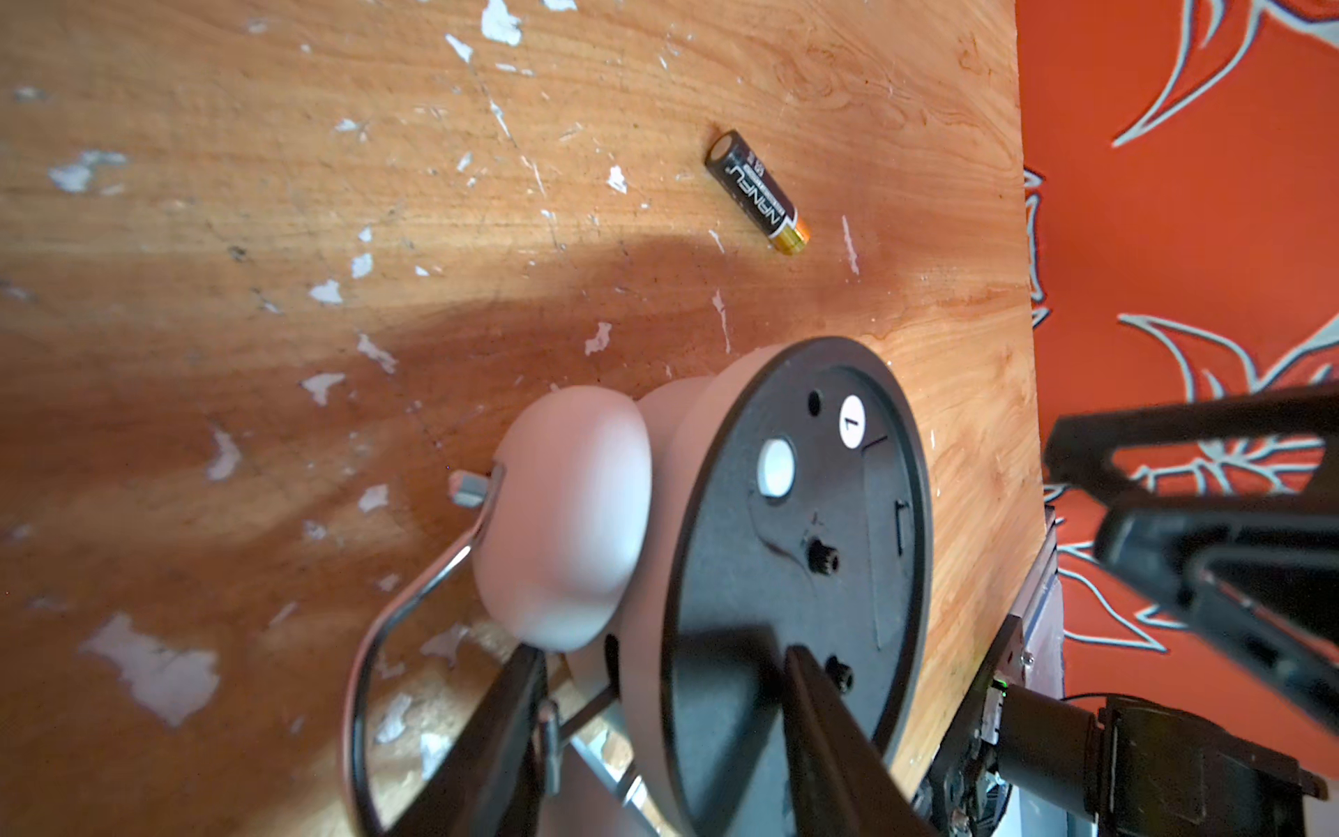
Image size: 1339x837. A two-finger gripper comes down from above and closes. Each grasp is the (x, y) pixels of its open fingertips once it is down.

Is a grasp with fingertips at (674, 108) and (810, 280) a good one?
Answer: Yes

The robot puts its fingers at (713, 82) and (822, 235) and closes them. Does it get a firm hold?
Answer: No

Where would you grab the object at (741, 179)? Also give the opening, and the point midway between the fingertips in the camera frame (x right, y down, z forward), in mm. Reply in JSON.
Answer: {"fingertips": [[686, 116], [803, 273]], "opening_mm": 76, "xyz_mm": [28, -69, 174]}

